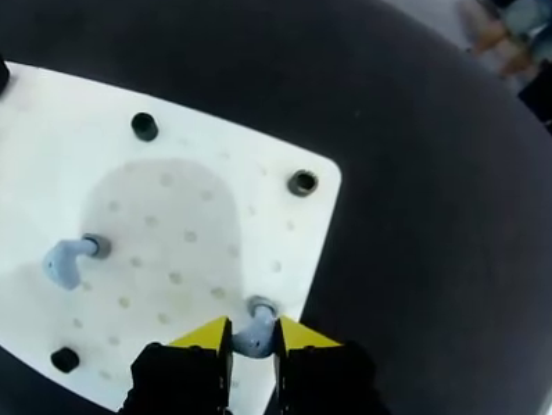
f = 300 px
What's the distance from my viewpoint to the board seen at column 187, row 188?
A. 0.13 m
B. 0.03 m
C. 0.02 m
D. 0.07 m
A
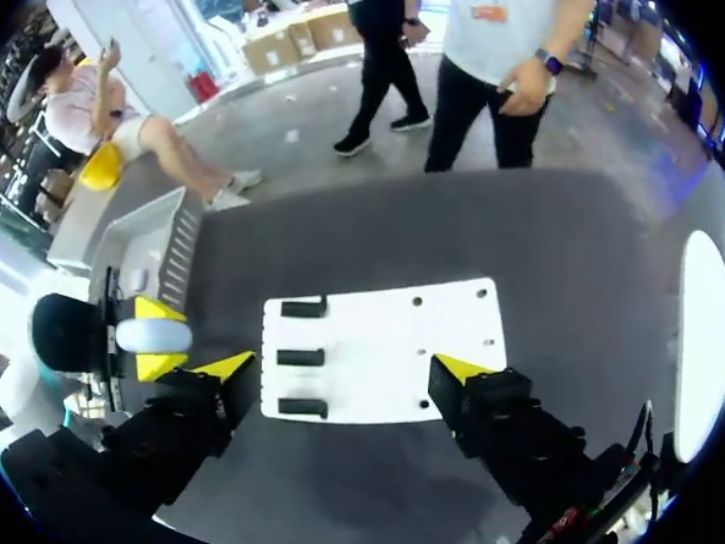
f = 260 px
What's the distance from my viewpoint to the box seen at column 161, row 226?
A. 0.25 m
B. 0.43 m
B
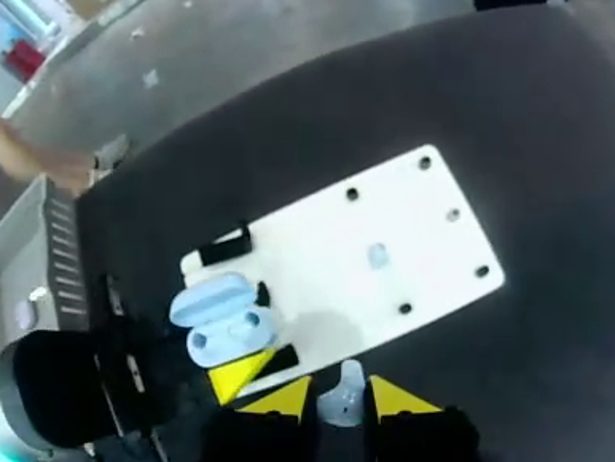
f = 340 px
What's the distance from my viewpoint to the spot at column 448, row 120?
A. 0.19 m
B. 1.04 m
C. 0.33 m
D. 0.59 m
C
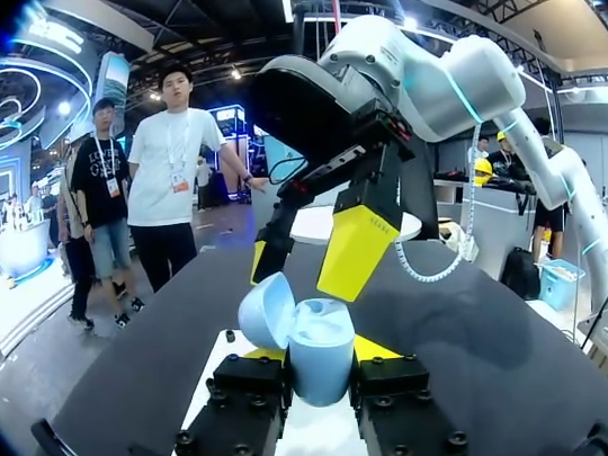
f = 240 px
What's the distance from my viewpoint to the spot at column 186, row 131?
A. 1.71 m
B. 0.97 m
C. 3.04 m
B
